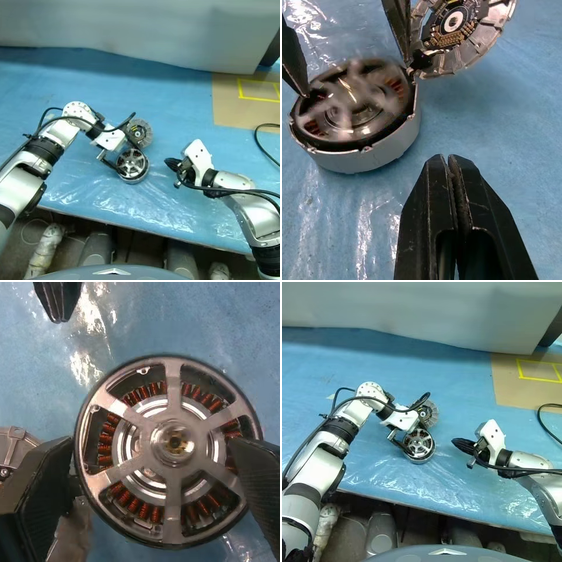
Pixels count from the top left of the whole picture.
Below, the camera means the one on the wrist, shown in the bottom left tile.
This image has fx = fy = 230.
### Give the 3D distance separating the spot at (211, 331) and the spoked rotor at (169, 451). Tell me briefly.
Estimated: 106 millimeters.

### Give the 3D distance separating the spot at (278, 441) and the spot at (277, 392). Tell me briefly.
Estimated: 32 millimeters.

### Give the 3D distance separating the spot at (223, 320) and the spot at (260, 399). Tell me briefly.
Estimated: 63 millimeters.

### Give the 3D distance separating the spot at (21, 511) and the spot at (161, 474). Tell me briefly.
Estimated: 60 millimeters.

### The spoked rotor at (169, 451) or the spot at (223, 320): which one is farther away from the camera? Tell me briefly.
The spot at (223, 320), it's more distant.

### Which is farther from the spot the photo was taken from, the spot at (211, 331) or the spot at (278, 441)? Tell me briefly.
Probably the spot at (211, 331).

